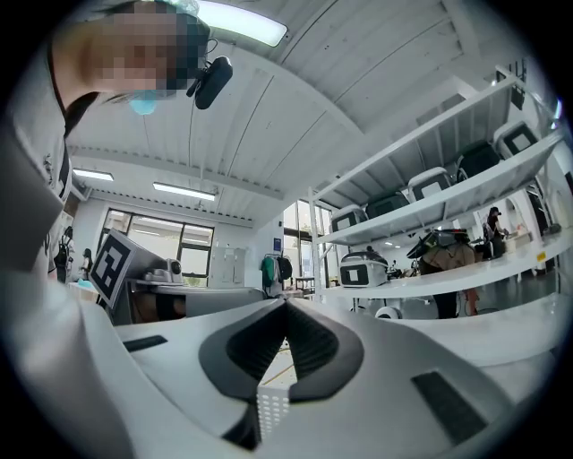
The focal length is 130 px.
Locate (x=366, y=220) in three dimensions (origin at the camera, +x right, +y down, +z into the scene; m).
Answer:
(0.624, -0.068, 0.967)

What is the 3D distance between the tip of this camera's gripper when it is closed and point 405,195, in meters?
1.080

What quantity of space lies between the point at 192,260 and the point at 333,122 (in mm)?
3982

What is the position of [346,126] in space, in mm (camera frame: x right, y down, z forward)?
(699, -1186, 1279)

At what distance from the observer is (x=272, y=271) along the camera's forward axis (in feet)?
10.972

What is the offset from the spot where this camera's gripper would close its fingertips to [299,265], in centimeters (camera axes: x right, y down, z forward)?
(41.5, 114.0, 415.0)

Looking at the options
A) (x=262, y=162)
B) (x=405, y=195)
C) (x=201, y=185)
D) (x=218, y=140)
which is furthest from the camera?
(x=201, y=185)

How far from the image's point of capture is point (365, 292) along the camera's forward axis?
0.698 meters

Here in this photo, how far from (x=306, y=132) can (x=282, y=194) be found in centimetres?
137.4

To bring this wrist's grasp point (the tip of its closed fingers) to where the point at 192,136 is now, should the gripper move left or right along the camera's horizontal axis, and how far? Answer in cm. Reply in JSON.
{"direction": "left", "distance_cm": 125.5}

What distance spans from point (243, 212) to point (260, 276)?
1.705 metres

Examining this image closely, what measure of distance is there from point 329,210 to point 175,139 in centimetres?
524.7

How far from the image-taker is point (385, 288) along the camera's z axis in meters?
0.624

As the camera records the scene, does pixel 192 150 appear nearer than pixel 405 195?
No

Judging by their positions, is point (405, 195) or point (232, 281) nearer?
point (405, 195)

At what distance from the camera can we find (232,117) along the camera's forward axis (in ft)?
4.128

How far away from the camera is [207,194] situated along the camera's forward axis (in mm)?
2017

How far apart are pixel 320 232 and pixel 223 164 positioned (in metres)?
4.076

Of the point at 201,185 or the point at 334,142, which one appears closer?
the point at 334,142

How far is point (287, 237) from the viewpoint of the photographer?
4.408m

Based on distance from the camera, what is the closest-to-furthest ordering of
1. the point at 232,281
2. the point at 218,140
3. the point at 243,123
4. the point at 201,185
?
the point at 243,123 < the point at 218,140 < the point at 201,185 < the point at 232,281

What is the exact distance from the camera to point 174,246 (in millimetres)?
2802

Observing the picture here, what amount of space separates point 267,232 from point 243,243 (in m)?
0.788

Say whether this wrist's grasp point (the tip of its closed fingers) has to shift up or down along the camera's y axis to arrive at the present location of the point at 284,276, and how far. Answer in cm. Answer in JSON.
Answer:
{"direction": "down", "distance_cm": 119.4}

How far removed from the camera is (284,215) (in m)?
4.619

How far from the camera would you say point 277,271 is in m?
3.432

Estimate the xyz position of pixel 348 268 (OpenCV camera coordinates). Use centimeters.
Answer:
(45.1, 28.9, 91.4)
